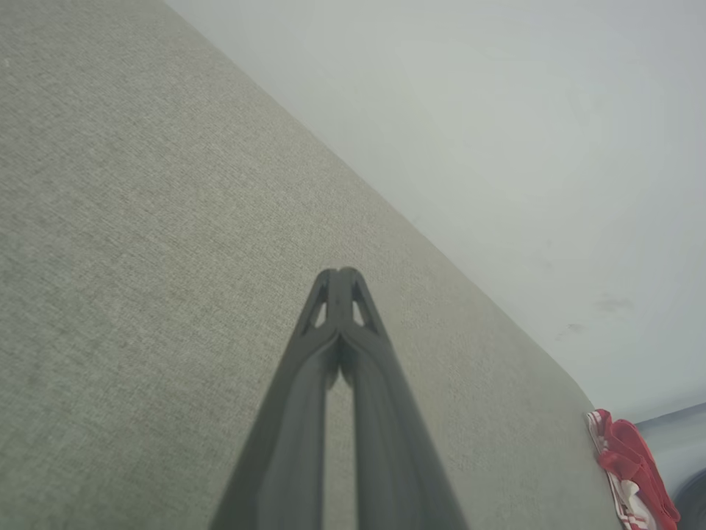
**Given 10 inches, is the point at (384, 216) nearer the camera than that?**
No

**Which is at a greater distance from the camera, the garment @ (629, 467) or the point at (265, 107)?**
The garment @ (629, 467)

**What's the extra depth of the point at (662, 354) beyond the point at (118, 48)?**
24.4 inches

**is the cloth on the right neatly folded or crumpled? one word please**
crumpled

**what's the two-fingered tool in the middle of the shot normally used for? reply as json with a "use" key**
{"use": "gripping and picking up objects"}

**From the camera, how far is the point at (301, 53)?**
21.9 inches

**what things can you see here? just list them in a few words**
gripper, grey textured surface, white wall, red and white cloth

